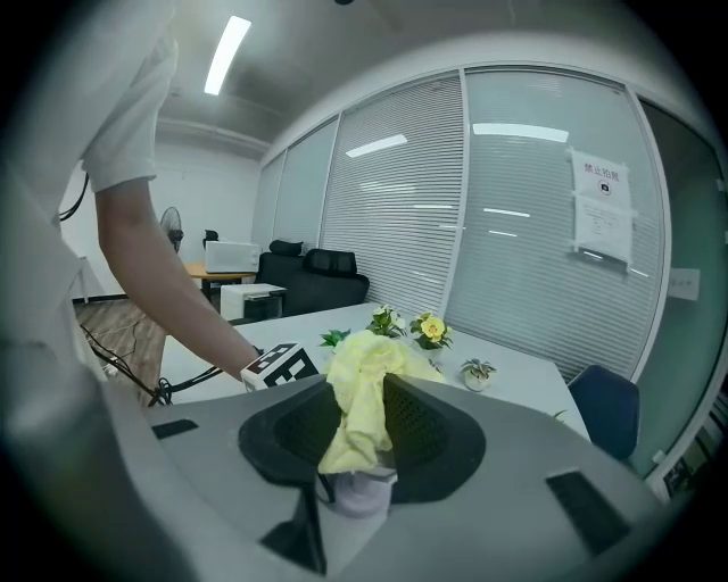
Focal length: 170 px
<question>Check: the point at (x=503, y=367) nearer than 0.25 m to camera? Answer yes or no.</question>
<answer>no</answer>
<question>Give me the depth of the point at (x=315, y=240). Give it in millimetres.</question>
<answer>about 1511 mm</answer>
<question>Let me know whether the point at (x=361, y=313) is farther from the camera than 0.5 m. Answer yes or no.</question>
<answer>yes</answer>
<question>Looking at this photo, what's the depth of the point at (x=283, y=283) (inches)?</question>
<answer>about 49.4 in</answer>
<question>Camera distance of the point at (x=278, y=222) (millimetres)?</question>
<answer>about 2053 mm</answer>
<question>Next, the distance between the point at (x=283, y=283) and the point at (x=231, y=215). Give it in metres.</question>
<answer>about 2.593 m</answer>
